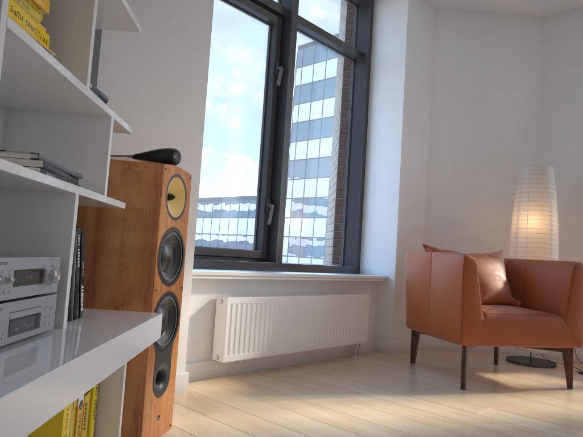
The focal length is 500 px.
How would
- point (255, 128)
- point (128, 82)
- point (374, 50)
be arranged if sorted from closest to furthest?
1. point (128, 82)
2. point (255, 128)
3. point (374, 50)

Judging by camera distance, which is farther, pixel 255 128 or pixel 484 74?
pixel 484 74

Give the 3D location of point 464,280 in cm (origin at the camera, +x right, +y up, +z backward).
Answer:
(101, -36, -295)

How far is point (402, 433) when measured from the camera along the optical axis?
6.96ft

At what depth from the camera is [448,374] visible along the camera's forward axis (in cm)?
335

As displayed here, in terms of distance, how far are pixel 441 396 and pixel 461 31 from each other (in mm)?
3238

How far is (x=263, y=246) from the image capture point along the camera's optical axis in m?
3.52

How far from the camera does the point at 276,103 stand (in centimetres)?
362

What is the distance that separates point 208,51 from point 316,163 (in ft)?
5.14

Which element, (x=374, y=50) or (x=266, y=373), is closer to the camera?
(x=266, y=373)

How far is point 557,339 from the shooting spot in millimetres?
3083

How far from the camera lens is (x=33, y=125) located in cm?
146

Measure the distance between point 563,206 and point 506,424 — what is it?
2567 millimetres

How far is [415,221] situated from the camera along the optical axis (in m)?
4.23

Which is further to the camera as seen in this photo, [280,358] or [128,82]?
[280,358]

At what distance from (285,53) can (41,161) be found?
2801mm

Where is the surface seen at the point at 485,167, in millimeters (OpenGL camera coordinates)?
(1701, 446, -4417)

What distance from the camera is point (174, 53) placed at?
8.21ft

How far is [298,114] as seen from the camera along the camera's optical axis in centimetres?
387

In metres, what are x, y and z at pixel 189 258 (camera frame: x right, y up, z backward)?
(-0.52, -0.20, -2.56)

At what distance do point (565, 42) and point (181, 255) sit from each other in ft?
13.4

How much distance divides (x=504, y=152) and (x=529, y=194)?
63 centimetres

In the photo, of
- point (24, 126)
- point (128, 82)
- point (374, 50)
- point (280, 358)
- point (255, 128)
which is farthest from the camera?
point (374, 50)
